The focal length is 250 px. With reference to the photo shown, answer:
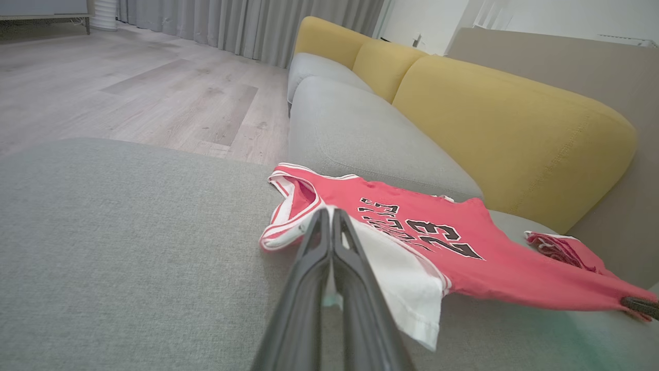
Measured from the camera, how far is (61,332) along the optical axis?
154mm

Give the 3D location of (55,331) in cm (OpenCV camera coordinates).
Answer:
(-17.9, 8.9, 15.3)

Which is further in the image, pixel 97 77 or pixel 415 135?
pixel 97 77

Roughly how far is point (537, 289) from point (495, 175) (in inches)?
25.39

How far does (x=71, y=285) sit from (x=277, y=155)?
1.113m

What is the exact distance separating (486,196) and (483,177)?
6.8 cm

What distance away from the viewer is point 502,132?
2.613 feet

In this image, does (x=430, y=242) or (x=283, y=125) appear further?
(x=283, y=125)

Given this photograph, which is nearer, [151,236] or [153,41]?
[151,236]

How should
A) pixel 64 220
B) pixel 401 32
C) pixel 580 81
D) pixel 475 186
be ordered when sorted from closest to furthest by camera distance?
pixel 64 220 → pixel 475 186 → pixel 580 81 → pixel 401 32

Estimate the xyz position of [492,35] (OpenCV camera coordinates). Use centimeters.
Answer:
(88.7, -87.1, 132.1)

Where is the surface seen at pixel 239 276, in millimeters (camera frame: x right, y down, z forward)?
(-80, 72, 224)

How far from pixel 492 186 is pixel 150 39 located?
3260 mm

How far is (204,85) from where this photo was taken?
1.786 meters

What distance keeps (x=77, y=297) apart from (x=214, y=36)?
3.706m

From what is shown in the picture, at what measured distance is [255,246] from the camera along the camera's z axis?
25.8cm

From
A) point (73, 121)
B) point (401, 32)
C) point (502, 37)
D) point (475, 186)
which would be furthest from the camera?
point (401, 32)

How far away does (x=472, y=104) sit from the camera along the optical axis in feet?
3.102

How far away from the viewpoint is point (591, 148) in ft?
2.028

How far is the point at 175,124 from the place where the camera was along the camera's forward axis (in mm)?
1195

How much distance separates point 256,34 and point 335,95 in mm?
2692

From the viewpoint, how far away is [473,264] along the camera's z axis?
28.7 cm

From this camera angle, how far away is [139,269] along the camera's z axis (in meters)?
0.203
